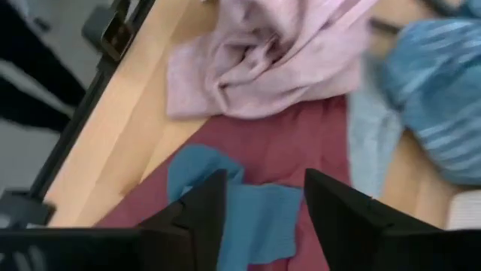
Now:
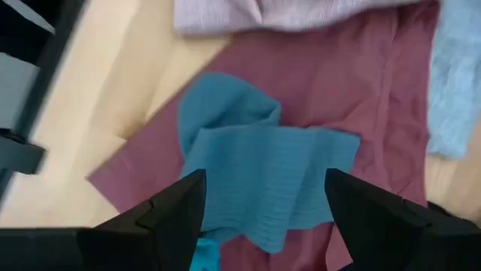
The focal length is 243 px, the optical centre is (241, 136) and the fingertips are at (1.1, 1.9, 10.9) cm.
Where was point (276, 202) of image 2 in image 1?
[240, 240]
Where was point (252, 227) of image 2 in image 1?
[223, 260]
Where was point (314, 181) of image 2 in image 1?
[270, 224]
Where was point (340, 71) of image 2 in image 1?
[284, 143]
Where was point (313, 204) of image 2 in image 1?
[270, 243]
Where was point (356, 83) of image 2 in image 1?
[296, 151]
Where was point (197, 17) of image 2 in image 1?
[184, 105]
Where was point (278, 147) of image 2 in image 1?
[242, 200]
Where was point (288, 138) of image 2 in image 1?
[247, 193]
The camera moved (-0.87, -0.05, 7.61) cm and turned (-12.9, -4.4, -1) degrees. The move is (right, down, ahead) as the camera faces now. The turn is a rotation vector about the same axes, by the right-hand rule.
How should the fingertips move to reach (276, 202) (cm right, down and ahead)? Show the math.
In image 1: (240, 240)
Lens distortion: small
Without the rotation = (240, 240) rotated by (12.9, 4.4, 1) degrees = (257, 180)
Disparity in y = 180 − 202 = -22 px
Pixels from centre = 180 − 136 = 44 px
Depth = (focal length × move down − pixels from centre × move ahead) / disparity = (243 × (-0.05) − 44 × 7.61) / (-22) = (-12.15 − 334.84) / (-22) = -346.99 / (-22) = 15.8 cm
Right of the camera = (x − centre x) × depth / focal length = (276 − 241) × 15.8 / 243 = 2.3 cm
Down from the camera = (y − centre y) × depth / focal length = (202 − 136) × 15.8 / 243 = 4.3 cm
Offset = (right, down, depth) − fingertips = (2.3, 4.3, 15.8) − (1.1, 1.9, 10.9) = (1.2, 2.4, 4.9) cm
Between the fingers? no
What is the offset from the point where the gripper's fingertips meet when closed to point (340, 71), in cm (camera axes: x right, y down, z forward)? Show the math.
In image 1: (284, 143)
Lens distortion: small
Without the rotation = (284, 143) rotated by (12.9, 4.4, 1) degrees = (305, 88)
Disparity in x = 305 − 340 = -35 px
Pixels from centre = 305 − 241 = 64 px
Depth = (focal length × move right − pixels from centre × move ahead) / disparity = (243 × (-0.87) − 64 × 7.61) / (-35) = (-211.41 − 487.04) / (-35) = -698.45 / (-35) = 20.0 cm
Right of the camera = (x − centre x) × depth / focal length = (340 − 241) × 20.0 / 243 = 8.1 cm
Down from the camera = (y − centre y) × depth / focal length = (71 − 136) × 20.0 / 243 = -5.3 cm
Offset = (right, down, depth) − fingertips = (8.1, -5.3, 20.0) − (1.1, 1.9, 10.9) = (7.0, -7.2, 9.1) cm
Between the fingers? no
